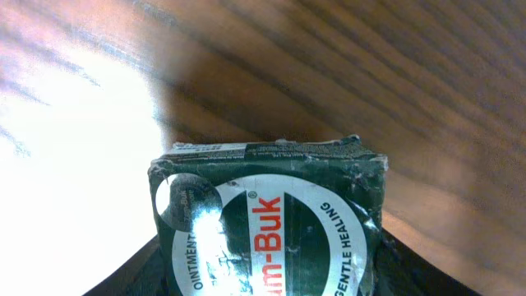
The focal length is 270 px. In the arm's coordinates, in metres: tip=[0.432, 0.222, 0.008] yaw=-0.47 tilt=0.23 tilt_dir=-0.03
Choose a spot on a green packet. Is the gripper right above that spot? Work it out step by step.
Green packet: at (267, 206)
Where the gripper would land: (253, 222)
Offset right in the picture ≈ -0.002 m
Offset up in the picture ≈ 0.029 m
Picture right, in the arm's axes = (cos(yaw), sin(yaw)) = (cos(-0.47), sin(-0.47)) = (0.892, -0.453)
Picture up, in the arm's axes = (-sin(yaw), cos(yaw)) = (0.453, 0.892)
Move = offset right · picture right + offset up · picture up = -0.002 · (0.892, -0.453) + 0.029 · (0.453, 0.892) = (0.011, 0.027) m
New position = tip + move = (0.432, 0.222) + (0.011, 0.027) = (0.443, 0.249) m
Distance to move = √(0.011² + 0.027²) = 0.029 m
Lined up (within 0.02 m)? 0.029 ≥ 0.02, so no
